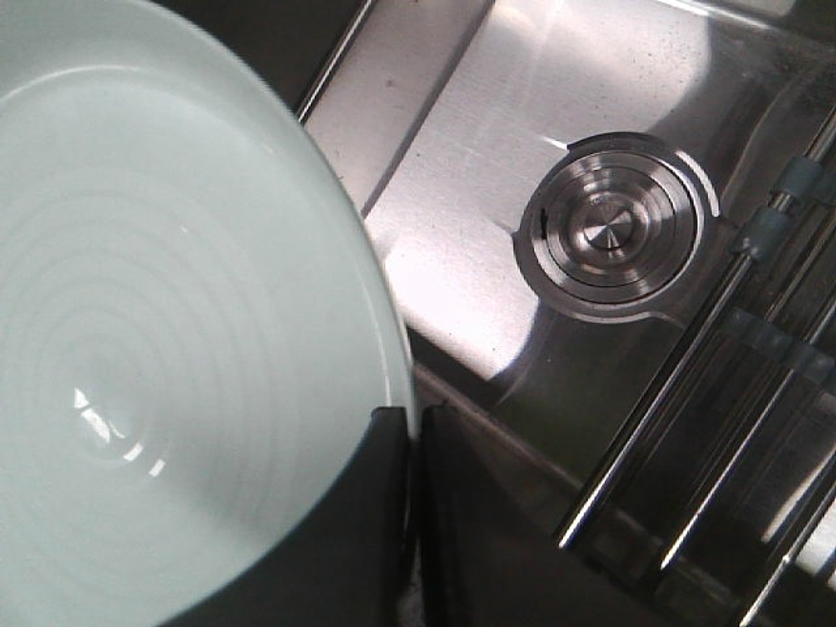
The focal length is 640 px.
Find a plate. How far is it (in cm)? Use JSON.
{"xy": [204, 346], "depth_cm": 14.3}
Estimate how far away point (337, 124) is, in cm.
54.3
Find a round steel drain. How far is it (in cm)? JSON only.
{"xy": [614, 218], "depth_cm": 45.1}
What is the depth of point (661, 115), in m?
0.45
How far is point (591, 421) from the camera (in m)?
0.43
